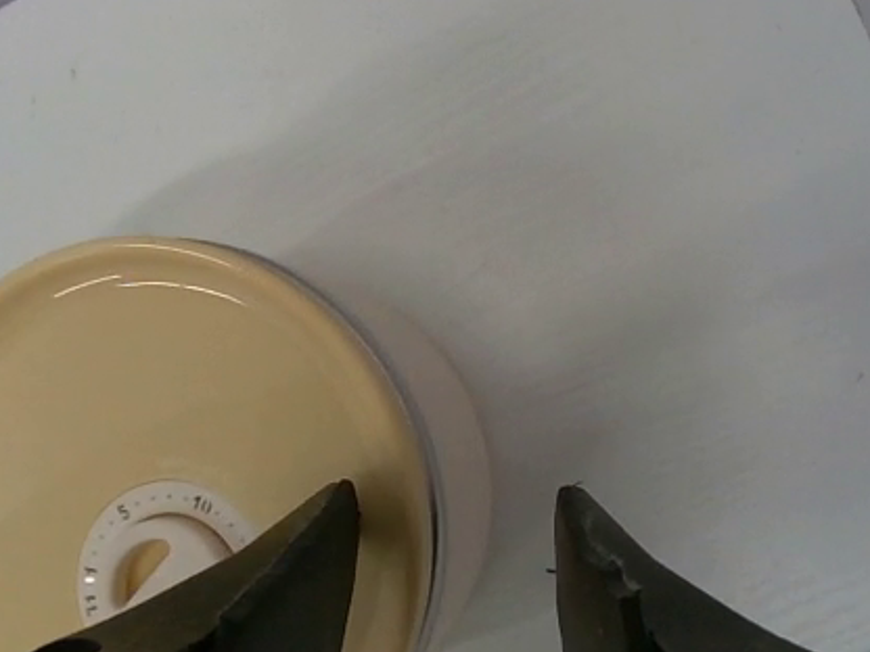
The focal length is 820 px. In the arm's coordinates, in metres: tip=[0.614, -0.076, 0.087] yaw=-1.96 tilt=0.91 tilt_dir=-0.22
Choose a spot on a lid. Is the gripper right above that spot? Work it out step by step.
Lid: at (143, 398)
Going straight down, the gripper lands at: (458, 505)
Offset right in the picture ≈ -0.059 m
Offset up in the picture ≈ 0.019 m
Picture right, in the arm's axes = (cos(yaw), sin(yaw)) = (cos(-1.96), sin(-1.96)) = (-0.379, -0.925)
Picture up, in the arm's axes = (-sin(yaw), cos(yaw)) = (0.925, -0.379)
Move = offset right × picture right + offset up × picture up = -0.059 × (-0.379, -0.925) + 0.019 × (0.925, -0.379) = (0.040, 0.047) m
Goal = tip + move = (0.614, -0.076) + (0.040, 0.047) = (0.654, -0.029) m
Length of the move = √(0.040² + 0.047²) = 0.062 m
Lined up (within 0.02 m)? 0.062 ≥ 0.02, so no
